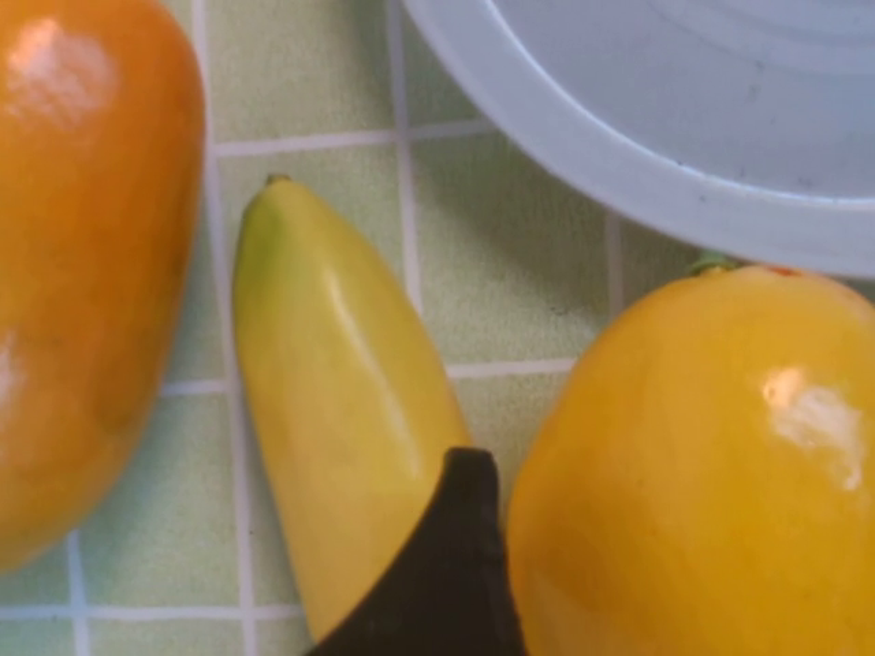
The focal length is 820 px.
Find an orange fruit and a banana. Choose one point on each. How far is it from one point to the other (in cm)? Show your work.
Orange fruit: at (82, 274), depth ≈ 14.0 cm
Banana: at (341, 410), depth ≈ 14.7 cm
Offset in the image plane ≈ 4.9 cm
Depth offset = 14.7 − 14.0 = 0.7 cm
Straight-line distance = √(offset in the image plane² + depth offset²) = √(4.9² + 0.7²) = 4.9 cm
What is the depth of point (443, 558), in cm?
8.4
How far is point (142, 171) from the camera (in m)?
0.143
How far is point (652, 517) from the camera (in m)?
0.115
